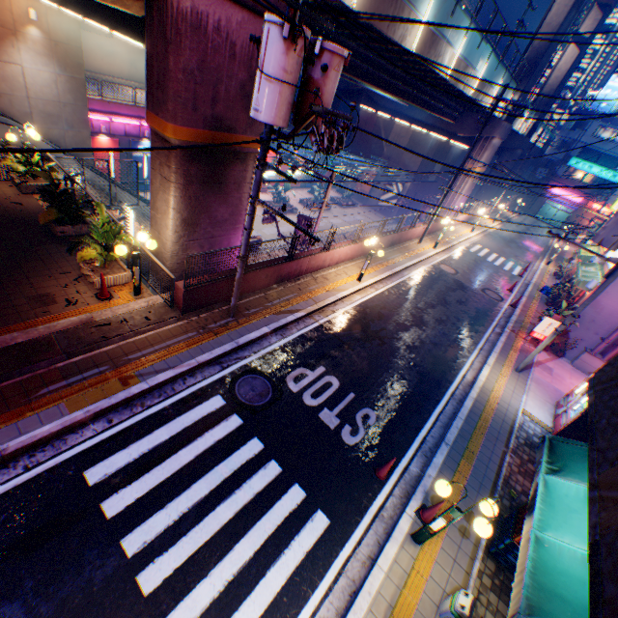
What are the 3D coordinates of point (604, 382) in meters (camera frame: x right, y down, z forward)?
(4.95, 1.24, 5.17)

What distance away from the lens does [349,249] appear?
1616 centimetres

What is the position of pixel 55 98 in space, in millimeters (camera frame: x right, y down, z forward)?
(-15291, -12670, 18641)

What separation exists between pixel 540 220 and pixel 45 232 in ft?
215

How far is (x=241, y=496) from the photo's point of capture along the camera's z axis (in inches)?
260

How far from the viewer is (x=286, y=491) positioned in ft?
22.8

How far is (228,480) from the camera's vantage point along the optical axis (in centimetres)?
678

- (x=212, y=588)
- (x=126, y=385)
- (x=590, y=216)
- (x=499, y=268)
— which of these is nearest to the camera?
(x=212, y=588)

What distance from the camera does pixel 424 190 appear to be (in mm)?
50469

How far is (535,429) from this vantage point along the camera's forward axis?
10781 mm

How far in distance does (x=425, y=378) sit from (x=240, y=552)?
26.9 ft

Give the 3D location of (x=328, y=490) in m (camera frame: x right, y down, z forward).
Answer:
(0.46, 4.25, 7.26)

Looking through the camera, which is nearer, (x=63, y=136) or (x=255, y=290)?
(x=255, y=290)

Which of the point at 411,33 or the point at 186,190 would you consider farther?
the point at 411,33

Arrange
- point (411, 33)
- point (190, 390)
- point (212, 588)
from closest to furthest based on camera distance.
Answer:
point (212, 588) < point (190, 390) < point (411, 33)

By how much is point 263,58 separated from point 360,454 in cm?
911

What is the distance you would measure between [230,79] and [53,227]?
7990 mm

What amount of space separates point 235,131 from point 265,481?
9612 millimetres

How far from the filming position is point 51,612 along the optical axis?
15.2ft

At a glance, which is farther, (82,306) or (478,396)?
(478,396)

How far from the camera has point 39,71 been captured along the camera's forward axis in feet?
57.5

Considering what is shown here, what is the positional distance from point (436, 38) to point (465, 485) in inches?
757

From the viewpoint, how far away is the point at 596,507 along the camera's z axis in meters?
3.47
